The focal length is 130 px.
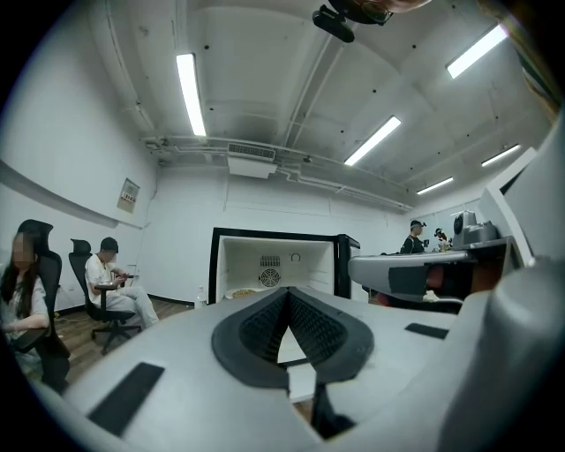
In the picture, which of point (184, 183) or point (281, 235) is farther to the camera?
point (184, 183)

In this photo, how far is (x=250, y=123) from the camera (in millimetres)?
2035

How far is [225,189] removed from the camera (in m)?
2.653

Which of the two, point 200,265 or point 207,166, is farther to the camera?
point 207,166

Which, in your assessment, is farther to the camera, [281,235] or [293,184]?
[293,184]

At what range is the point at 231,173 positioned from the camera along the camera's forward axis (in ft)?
8.622

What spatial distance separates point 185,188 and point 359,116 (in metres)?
3.733

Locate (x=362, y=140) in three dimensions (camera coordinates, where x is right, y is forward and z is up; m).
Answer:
(1.720, 2.393, 1.840)

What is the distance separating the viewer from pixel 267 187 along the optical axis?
9.562 ft

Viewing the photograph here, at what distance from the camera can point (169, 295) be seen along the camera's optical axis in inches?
75.94

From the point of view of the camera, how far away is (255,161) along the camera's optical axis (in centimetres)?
230.1

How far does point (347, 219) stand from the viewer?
3326 millimetres

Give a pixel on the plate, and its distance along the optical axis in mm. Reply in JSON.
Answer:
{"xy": [240, 292], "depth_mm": 428}

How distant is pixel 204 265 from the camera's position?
226.0 cm

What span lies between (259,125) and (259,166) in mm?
770

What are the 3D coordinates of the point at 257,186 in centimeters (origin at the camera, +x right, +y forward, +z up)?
(-59.1, 285.9, 83.8)

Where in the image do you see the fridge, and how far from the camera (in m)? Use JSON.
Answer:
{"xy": [274, 260], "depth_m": 0.569}

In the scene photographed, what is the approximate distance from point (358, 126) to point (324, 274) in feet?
9.710

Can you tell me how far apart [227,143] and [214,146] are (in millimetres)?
271
